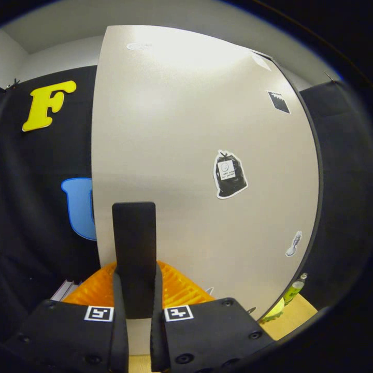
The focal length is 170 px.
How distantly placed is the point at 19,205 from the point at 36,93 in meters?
0.603

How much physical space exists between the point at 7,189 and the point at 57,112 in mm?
433

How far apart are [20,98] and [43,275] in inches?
38.61

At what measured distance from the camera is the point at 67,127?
19.64 inches

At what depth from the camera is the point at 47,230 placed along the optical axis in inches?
18.36

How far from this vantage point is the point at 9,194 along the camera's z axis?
396 mm

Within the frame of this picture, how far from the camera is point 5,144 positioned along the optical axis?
38.5 centimetres

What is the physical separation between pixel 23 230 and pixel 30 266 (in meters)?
0.197

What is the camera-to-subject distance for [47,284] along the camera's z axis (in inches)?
17.18

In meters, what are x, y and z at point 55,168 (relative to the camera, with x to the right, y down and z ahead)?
(-0.474, -0.082, 0.489)

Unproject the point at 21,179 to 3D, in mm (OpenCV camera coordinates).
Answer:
(-629, -40, 428)

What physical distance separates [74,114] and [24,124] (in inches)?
9.82

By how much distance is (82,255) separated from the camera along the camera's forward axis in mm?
512

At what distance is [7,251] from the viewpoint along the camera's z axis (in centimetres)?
35.1

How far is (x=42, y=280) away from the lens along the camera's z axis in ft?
1.406

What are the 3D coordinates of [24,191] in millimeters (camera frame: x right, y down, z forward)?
(-611, 17, 432)

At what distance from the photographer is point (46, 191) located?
0.476m
